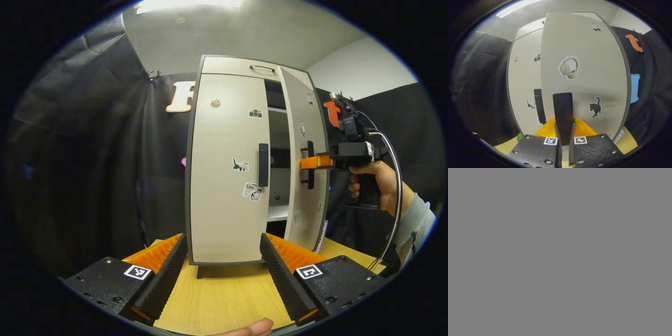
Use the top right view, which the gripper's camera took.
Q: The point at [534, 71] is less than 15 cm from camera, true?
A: No.
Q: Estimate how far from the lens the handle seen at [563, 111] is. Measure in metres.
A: 0.128 m.
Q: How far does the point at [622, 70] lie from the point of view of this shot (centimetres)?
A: 18.1 cm.
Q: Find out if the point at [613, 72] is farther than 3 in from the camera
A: Yes.
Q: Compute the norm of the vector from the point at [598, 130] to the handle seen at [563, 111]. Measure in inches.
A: 7.0 in.
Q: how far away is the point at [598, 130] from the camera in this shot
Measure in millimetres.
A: 181 mm.
